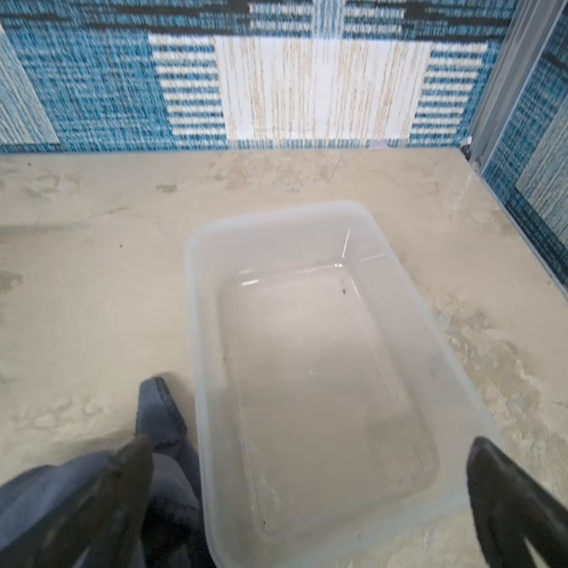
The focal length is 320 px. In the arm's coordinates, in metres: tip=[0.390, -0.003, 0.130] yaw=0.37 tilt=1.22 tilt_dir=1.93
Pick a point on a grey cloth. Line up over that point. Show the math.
Grey cloth: pixel (161, 426)
Where the gripper would land: (305, 533)
Error right in the image ≈ -0.094 m
Error up in the image ≈ 0.048 m
Image right, in the arm's axes = (cos(yaw), sin(yaw)) = (cos(0.37), sin(0.37)) = (0.932, 0.362)
Image up, in the arm's axes = (-sin(yaw), cos(yaw)) = (-0.362, 0.932)
Move = error right × image right + error up × image up = -0.094 × (0.932, 0.362) + 0.048 × (-0.362, 0.932) = (-0.105, 0.011) m
New position = tip + move = (0.390, -0.003) + (-0.105, 0.011) = (0.285, 0.008) m
Length of the move = √((-0.105)² + 0.011²) = 0.106 m
Lined up to begin with (within 0.02 m)? 0.106 ≥ 0.02, so no
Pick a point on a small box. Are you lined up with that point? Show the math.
Small box: pixel (319, 371)
Where the gripper would land: (305, 533)
Error right in the image ≈ 0.009 m
Error up in the image ≈ 0.095 m
Image right, in the arm's axes = (cos(yaw), sin(yaw)) = (cos(0.37), sin(0.37)) = (0.932, 0.362)
Image up, in the arm's axes = (-sin(yaw), cos(yaw)) = (-0.362, 0.932)
Move = error right × image right + error up × image up = 0.009 × (0.932, 0.362) + 0.095 × (-0.362, 0.932) = (-0.026, 0.092) m
New position = tip + move = (0.390, -0.003) + (-0.026, 0.092) = (0.364, 0.089) m
Length of the move = √((-0.026)² + 0.092²) = 0.096 m
Lined up (within 0.02 m)? 0.096 ≥ 0.02, so no
